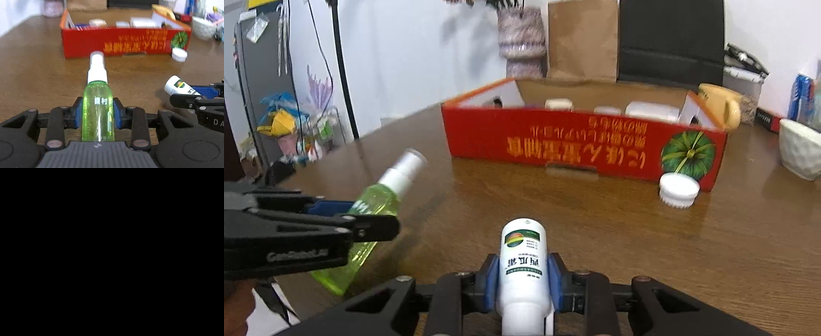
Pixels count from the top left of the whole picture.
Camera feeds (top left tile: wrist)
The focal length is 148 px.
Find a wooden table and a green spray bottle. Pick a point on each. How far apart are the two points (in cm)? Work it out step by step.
Wooden table: pixel (10, 75), depth ≈ 26.3 cm
Green spray bottle: pixel (97, 110), depth ≈ 12.4 cm
Offset in the image plane ≈ 18.1 cm
Depth offset = 26.3 - 12.4 = 13.9 cm
Straight-line distance = sqrt(offset in the image plane^2 + depth offset^2) = sqrt(18.1^2 + 13.9^2) = 22.8 cm
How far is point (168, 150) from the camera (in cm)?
5.0
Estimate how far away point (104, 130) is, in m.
0.114
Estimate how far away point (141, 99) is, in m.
0.217
